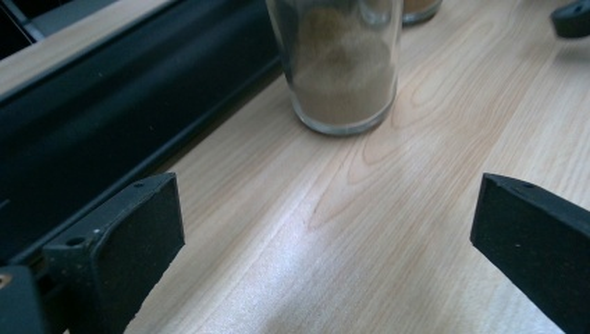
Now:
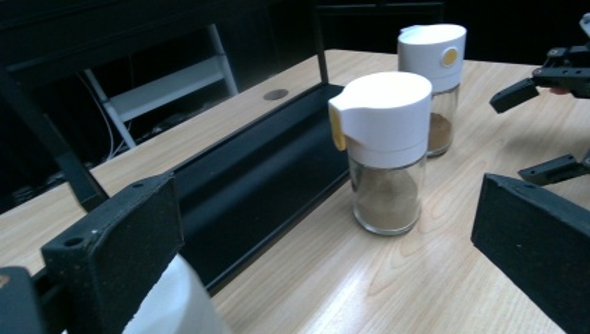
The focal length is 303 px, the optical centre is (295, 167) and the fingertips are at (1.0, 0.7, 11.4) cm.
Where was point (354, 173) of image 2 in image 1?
[278, 28]
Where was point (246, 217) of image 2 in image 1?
[136, 128]
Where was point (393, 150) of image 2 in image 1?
out of view
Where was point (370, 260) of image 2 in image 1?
[316, 175]
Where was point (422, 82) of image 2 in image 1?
out of view
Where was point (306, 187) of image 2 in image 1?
[228, 78]
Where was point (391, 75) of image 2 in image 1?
out of view
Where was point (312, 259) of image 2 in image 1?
[228, 180]
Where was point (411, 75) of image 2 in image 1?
out of view
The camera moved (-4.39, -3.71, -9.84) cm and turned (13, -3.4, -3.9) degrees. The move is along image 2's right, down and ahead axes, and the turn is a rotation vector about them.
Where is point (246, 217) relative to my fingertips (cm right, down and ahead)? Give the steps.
Same point in image 1: (136, 128)
Lens distortion: small
Without the rotation = (136, 128) rotated by (-13, 3.4, 3.9) degrees = (160, 187)
Parallax in x = 160 - 246 = -86 px
Pixels from centre = 160 - 295 = -135 px
Depth = (focal length × move right - pixels from centre × move ahead) / parallax = (303 × (-4.39) - (-135) × (-9.84)) / (-86) = (-1330.17 - 1328.4) / (-86) = -2658.57 / (-86) = 30.9 cm
Right of the camera = (x - centre x) × depth / focal length = (246 - 295) × 30.9 / 303 = -5.0 cm
Down from the camera = (y - centre y) × depth / focal length = (217 - 167) × 30.9 / 303 = 5.1 cm
From the fingertips = (right, down, depth) - fingertips = (-5.0, 5.1, 30.9) - (1.0, 0.7, 11.4) = (-6.0, 4.4, 19.5) cm
Is that point where the fingertips would close? no
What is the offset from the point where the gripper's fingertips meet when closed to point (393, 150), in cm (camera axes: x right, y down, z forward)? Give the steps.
Same point in image 1: out of view, so can't triangulate
Estimated depth ≈ 20.5 cm
Right of the camera = (x - centre x) × depth / focal length = (393 - 295) × 20.5 / 303 = 6.6 cm
Down from the camera = (y - centre y) × depth / focal length = (150 - 167) × 20.5 / 303 = -1.2 cm
From the fingertips = (right, down, depth) - fingertips = (6.6, -1.2, 20.5) - (1.0, 0.7, 11.4) = (5.6, -1.9, 9.1) cm
Is that point where the fingertips would close? no
